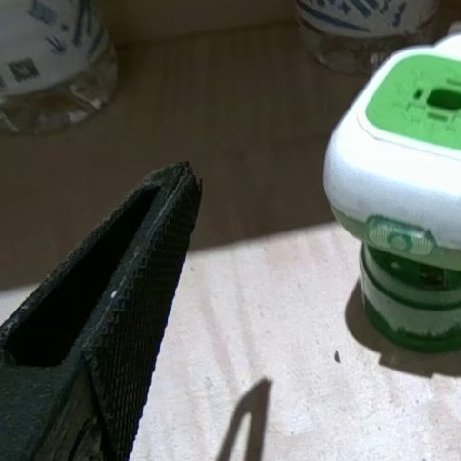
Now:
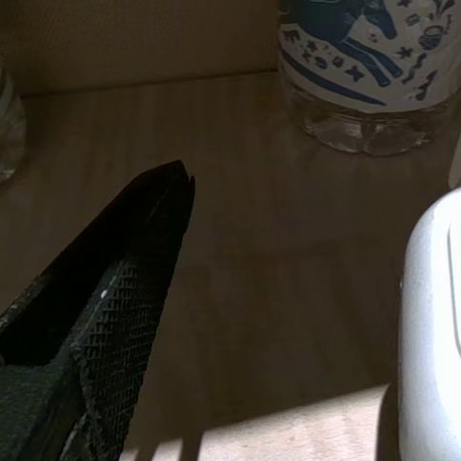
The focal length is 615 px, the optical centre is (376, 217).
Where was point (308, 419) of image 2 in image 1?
[307, 234]
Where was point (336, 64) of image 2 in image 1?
[331, 2]
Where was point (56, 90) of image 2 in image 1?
[137, 41]
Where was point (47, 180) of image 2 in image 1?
[133, 100]
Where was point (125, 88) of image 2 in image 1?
[186, 38]
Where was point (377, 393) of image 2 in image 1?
hidden
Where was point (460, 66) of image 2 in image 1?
[427, 0]
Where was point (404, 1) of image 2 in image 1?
out of view
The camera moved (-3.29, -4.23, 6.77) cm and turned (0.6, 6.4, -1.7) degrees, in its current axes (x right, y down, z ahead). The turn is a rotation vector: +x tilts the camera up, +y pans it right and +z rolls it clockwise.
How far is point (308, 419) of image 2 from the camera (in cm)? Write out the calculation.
Same point in image 1: (307, 234)
Lens distortion: small
With the camera's turn undone = (307, 234) rotated by (-0.6, -6.4, 1.7) degrees = (236, 238)
Disparity in y = 238 − 419 = -181 px
Pixels from centre = 238 − 217 = 21 px
Depth = (focal length × move down − pixels from centre × move ahead) ÷ disparity = (615 × (-4.23) − 21 × 6.77) ÷ (-181) = (-2601.45 − 142.17) ÷ (-181) = -2743.62 ÷ (-181) = 15.2 cm
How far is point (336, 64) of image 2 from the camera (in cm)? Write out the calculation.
Same point in image 1: (331, 2)
Lens distortion: small
With the camera's turn undone = (331, 2) rotated by (-0.6, -6.4, 1.7) degrees = (268, 4)
Disparity in x = 268 − 336 = -68 px
Pixels from centre = 268 − 376 = -108 px
Depth = (focal length × move right − pixels from centre × move ahead) ÷ disparity = (615 × (-3.29) − (-108) × 6.77) ÷ (-68) = (-2023.35 − (-731.16)) ÷ (-68) = -1292.19 ÷ (-68) = 19.0 cm
